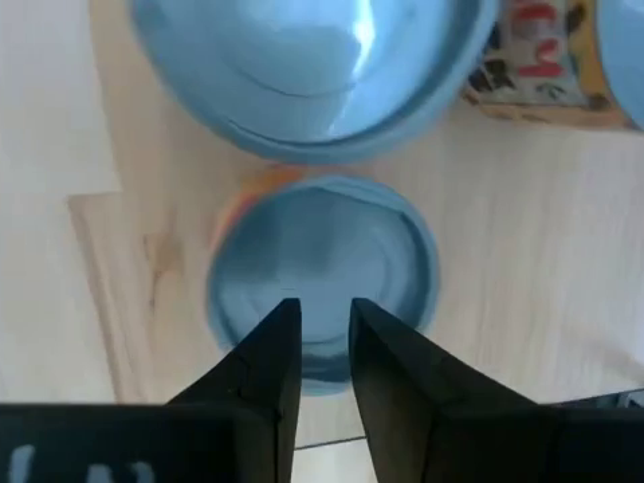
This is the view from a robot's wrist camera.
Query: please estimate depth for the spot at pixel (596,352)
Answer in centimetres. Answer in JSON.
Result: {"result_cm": 21.9}
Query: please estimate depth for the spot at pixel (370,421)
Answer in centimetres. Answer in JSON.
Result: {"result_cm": 8.7}
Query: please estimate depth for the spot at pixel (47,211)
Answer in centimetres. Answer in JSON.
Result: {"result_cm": 16.6}
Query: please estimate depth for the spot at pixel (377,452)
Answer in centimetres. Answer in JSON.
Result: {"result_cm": 8.4}
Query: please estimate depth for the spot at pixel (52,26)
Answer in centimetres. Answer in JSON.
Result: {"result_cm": 14.8}
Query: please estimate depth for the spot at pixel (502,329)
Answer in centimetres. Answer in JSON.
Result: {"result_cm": 19.9}
